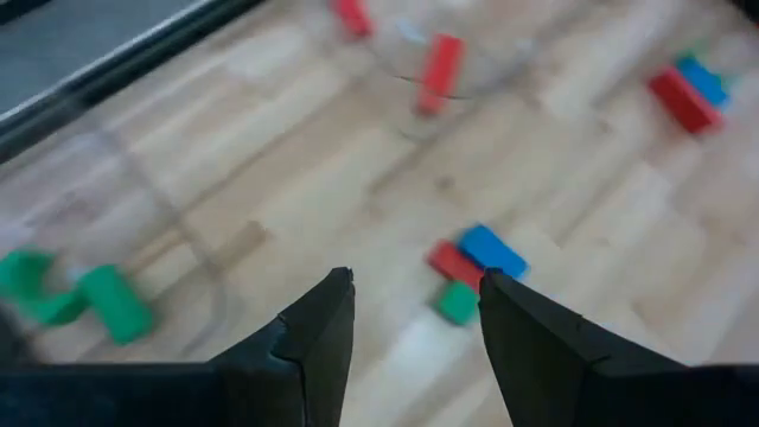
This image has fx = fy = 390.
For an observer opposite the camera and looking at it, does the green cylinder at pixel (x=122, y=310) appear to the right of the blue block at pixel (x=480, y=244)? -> Yes.
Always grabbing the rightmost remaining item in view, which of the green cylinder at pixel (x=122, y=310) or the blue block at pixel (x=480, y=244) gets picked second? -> The green cylinder.
